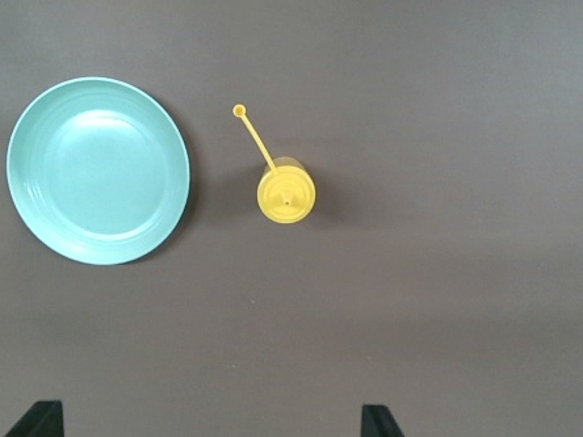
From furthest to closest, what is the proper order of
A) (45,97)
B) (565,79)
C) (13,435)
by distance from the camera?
(565,79) → (45,97) → (13,435)

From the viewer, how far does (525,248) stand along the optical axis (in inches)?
22.71

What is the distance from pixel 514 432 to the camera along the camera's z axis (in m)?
0.61

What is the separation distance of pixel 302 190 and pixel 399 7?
9.91 inches

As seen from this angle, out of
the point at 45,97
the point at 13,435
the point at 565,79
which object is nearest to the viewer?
the point at 13,435

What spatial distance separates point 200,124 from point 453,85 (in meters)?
0.27

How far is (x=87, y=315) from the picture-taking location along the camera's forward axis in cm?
57.8

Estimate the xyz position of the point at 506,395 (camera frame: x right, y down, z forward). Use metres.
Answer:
(0.249, 0.207, 0.605)

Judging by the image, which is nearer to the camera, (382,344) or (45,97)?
(45,97)

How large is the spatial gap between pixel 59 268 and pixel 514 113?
0.53 m

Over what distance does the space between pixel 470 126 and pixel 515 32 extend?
0.336ft

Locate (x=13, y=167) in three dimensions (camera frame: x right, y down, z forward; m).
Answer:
(-0.299, -0.055, 0.525)

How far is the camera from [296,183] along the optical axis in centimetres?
40.9

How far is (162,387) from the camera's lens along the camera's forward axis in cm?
59.5

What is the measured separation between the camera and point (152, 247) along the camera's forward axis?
1.770 ft

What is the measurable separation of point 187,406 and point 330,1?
483mm

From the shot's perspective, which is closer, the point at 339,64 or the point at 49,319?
the point at 339,64

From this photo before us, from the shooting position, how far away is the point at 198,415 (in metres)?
0.60

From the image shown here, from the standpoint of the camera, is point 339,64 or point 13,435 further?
point 339,64

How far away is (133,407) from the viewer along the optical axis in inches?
23.56

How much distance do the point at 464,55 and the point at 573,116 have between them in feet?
0.43

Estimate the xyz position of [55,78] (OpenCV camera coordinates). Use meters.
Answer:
(-0.256, -0.153, 0.534)

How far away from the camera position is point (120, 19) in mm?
526
